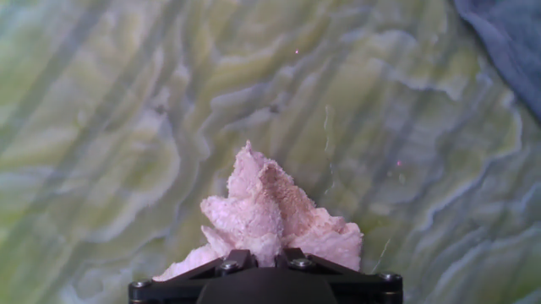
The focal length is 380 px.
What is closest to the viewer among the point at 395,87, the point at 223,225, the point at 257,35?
the point at 223,225

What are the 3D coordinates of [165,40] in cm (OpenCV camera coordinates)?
(-7.4, -7.5, 26.5)

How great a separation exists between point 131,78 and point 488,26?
286 millimetres

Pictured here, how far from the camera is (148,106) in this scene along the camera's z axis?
26.2 centimetres

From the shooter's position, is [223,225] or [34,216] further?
[34,216]

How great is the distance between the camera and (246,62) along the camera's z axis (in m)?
0.279

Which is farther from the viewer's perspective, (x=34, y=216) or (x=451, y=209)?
(x=451, y=209)

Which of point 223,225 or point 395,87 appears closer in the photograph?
point 223,225

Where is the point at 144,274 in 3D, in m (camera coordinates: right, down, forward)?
(-0.087, 0.085, 0.260)

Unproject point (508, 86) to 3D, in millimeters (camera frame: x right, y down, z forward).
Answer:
(206, -54, 336)

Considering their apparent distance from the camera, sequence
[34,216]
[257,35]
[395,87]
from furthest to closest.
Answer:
[395,87]
[257,35]
[34,216]

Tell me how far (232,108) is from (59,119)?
113mm

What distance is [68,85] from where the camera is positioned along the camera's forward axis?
0.250 metres

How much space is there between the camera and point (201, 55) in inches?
10.67

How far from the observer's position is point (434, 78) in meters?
0.318

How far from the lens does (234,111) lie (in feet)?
0.907

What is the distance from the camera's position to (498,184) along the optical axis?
334 millimetres

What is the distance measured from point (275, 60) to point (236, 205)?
5.03 inches

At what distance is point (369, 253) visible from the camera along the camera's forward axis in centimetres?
30.3

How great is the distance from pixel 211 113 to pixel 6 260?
160 millimetres

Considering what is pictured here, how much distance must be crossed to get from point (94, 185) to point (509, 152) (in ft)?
1.104

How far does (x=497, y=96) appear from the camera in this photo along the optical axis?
0.334 meters

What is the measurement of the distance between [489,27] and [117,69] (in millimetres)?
294
